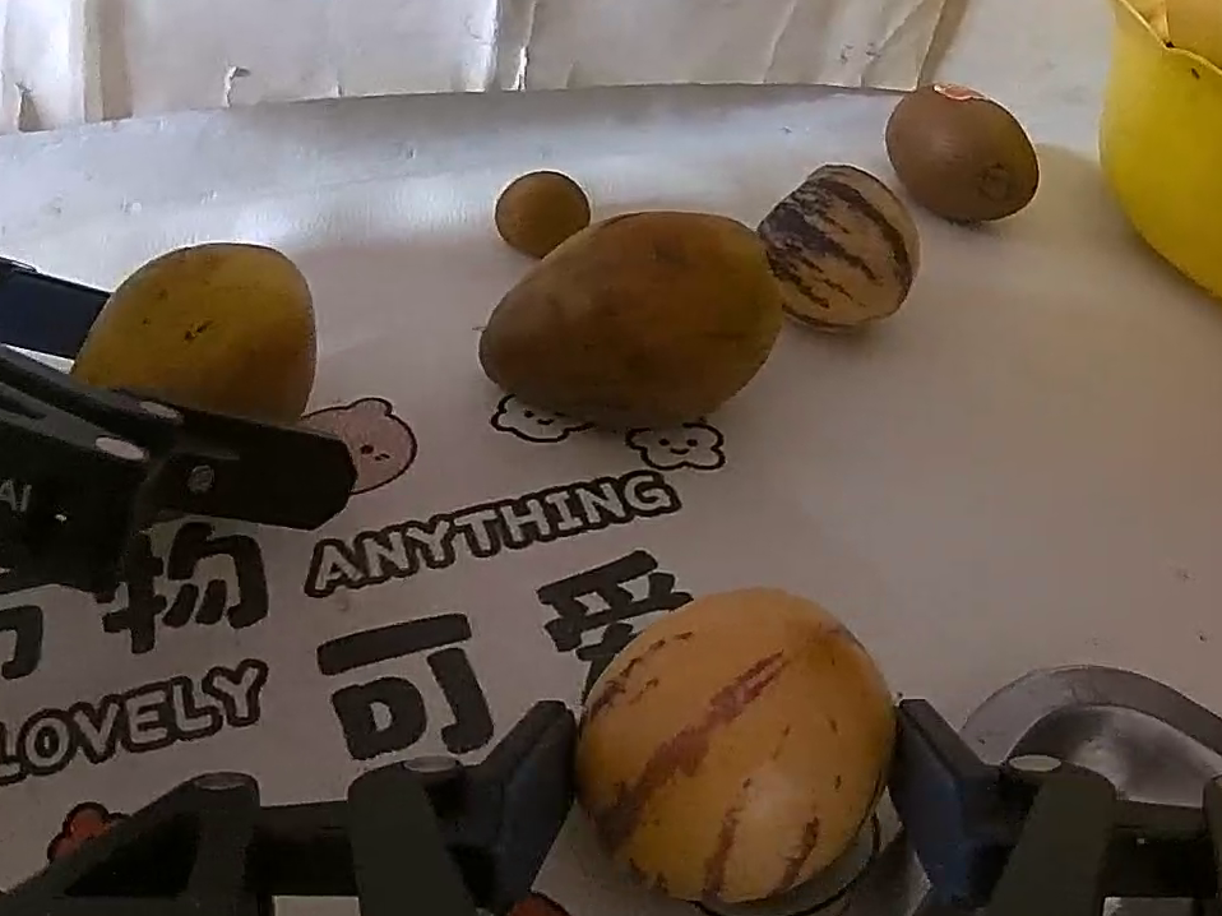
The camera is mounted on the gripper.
Applying a synthetic depth-of-field filter focused right near the lens, which would lose more detail, the brown oval fruit at column 964, row 161 or the yellow-green fruit at column 213, row 328?
The brown oval fruit
With columns numbered from the right edge, is the column shift that would bring the yellow-green fruit at column 213, row 328 to the centre negative or positive?
Negative
Which side edge of the image, right or left, would the brown oval fruit at column 964, row 161 reach first if pushed sideways along the shortest route out?
Right
Would a leftward swipe starting at the yellow-green fruit at column 213, row 328, as seen by the camera, head toward the small greenish-brown fruit at column 646, row 317?
No
Would the brown oval fruit at column 964, row 161 need a longer hook than the yellow-green fruit at column 213, row 328 to pull it in to the camera?
Yes
Turning the image 90 degrees clockwise, in which half would the brown oval fruit at column 964, row 161 land, top or bottom?
Bottom
